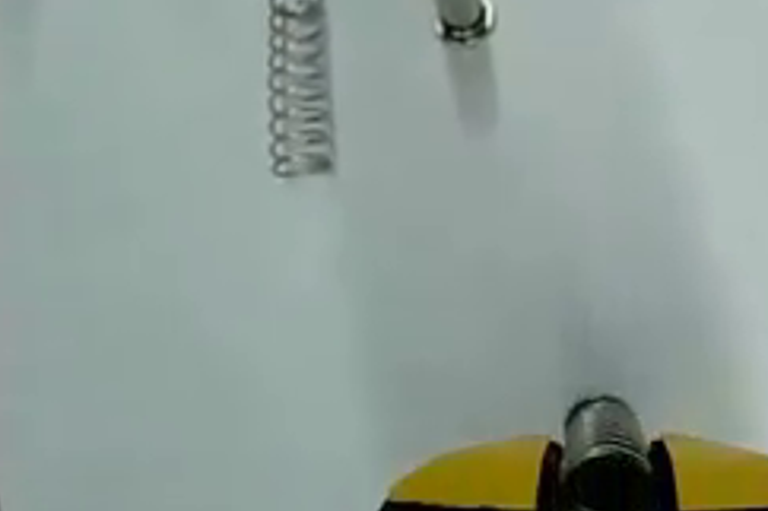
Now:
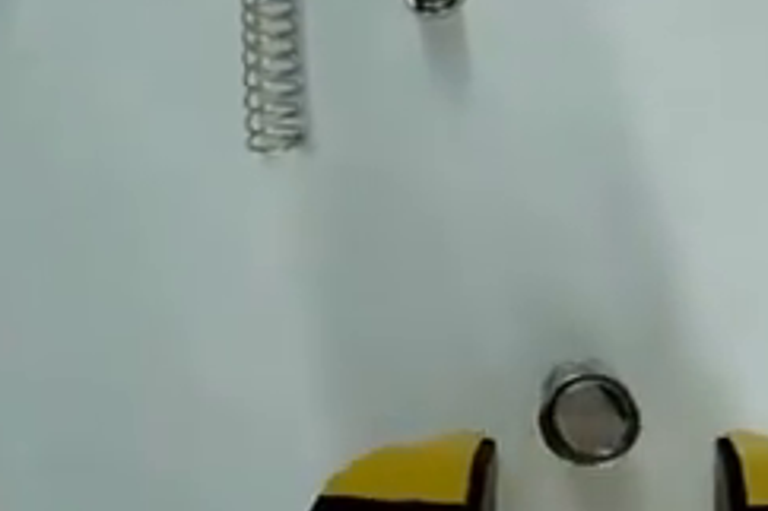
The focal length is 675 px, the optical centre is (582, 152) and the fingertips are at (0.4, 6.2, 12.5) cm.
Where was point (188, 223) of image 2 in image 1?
[215, 242]
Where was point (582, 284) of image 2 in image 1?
[614, 305]
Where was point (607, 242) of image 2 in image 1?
[639, 264]
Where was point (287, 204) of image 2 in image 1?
[314, 225]
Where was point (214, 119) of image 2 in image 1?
[241, 140]
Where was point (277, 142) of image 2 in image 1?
[303, 168]
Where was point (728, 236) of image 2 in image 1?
[758, 261]
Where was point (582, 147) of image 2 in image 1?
[611, 178]
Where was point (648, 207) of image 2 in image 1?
[679, 235]
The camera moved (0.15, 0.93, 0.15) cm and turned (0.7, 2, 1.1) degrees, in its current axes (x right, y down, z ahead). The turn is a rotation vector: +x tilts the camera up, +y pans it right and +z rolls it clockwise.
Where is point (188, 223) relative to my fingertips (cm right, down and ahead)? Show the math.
Match in image 1: (215, 242)
Lens distortion: large, but it mostly cancels out here
With the camera's turn undone = (215, 242) rotated by (-0.7, -2, -1.1) degrees = (185, 260)
Disparity in y = 260 − 223 = 37 px
Pixels from centre = 260 − 152 = 108 px
Depth = (focal length × move down − pixels from centre × move ahead) / disparity = (675 × 0.93 − 108 × 0.15) / 37 = (627.75 − 16.2) / 37 = 611.55 / 37 = 16.5 cm
Right of the camera ≈ -11.0 cm
Down from the camera ≈ 2.0 cm
From the fingertips = (right, down, depth) − fingertips = (-11.0, 2.0, 16.5) − (0.4, 6.2, 12.5) = (-11.4, -4.2, 4.0) cm
Between the fingers? no
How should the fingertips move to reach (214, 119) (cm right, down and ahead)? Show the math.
Match in image 1: (241, 140)
Lens distortion: too large to triangulate
Depth by eye ≈ 16.6 cm
Right of the camera ≈ -10.1 cm
Down from the camera ≈ -0.9 cm
From the fingertips = (right, down, depth) − fingertips = (-10.1, -0.9, 16.6) − (0.4, 6.2, 12.5) = (-10.5, -7.1, 4.1) cm
Between the fingers? no
